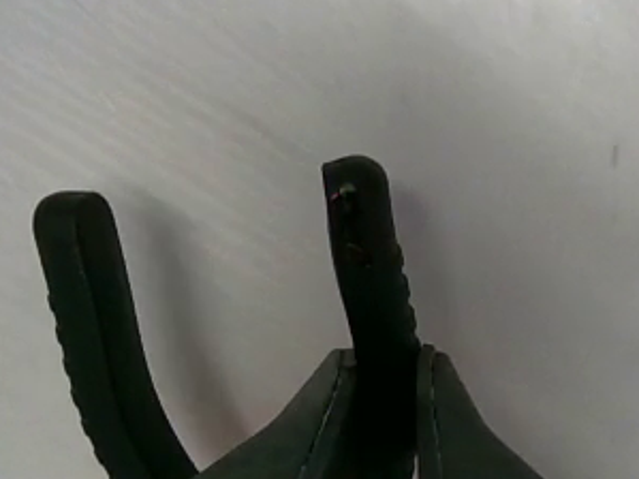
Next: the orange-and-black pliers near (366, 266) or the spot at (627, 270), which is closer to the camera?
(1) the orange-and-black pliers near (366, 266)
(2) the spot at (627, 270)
1
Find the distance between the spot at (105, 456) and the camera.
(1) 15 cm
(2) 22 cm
1
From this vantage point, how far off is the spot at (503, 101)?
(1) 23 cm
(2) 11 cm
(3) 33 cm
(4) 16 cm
4
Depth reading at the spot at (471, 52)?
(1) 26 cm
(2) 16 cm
2
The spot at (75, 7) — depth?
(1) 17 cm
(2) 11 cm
1
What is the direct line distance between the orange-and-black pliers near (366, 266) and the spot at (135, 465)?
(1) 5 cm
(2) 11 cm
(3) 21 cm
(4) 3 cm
1
